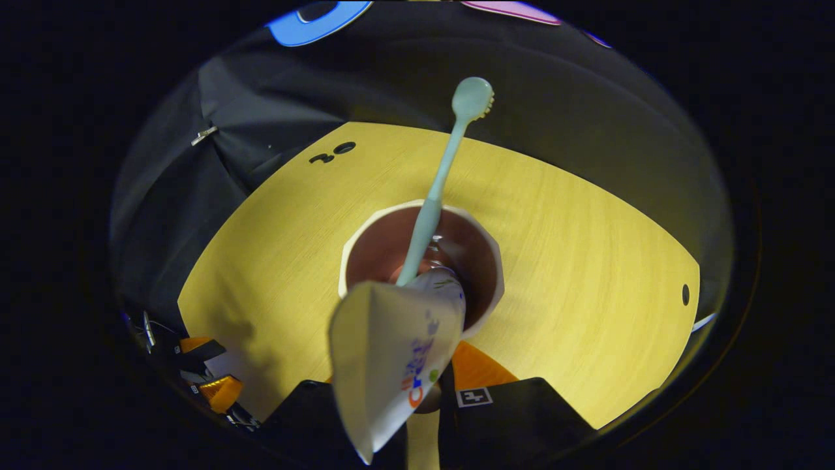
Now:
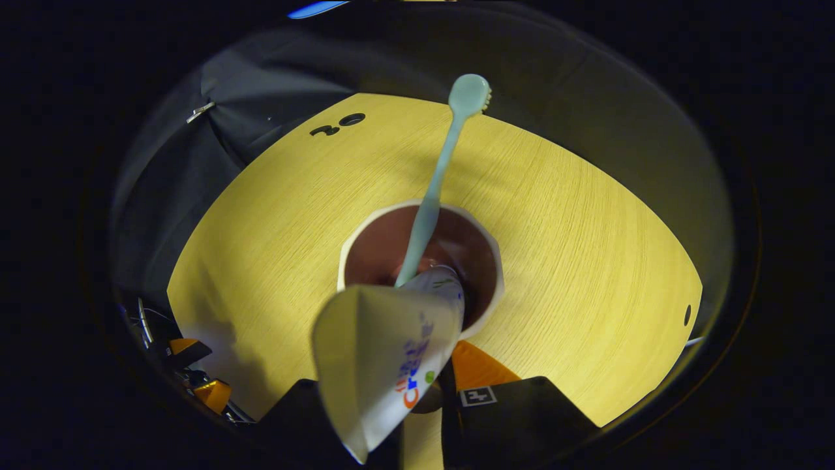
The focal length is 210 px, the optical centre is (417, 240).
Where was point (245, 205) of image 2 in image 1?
[255, 224]
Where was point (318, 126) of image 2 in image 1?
[316, 155]
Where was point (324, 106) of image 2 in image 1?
[319, 135]
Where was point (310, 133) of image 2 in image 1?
[309, 161]
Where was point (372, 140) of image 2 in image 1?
[365, 164]
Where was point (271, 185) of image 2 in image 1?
[278, 206]
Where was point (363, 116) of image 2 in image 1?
[354, 144]
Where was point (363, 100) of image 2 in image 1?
[354, 128]
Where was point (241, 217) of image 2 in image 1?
[252, 234]
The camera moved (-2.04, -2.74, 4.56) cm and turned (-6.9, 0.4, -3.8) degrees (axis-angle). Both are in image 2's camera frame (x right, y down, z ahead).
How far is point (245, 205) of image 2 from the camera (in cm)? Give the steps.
Same point in image 1: (255, 224)
Lens distortion: too large to triangulate
Estimated depth ≈ 26.5 cm
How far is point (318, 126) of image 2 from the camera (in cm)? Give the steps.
Same point in image 1: (316, 155)
Lens distortion: too large to triangulate
Estimated depth ≈ 35.2 cm
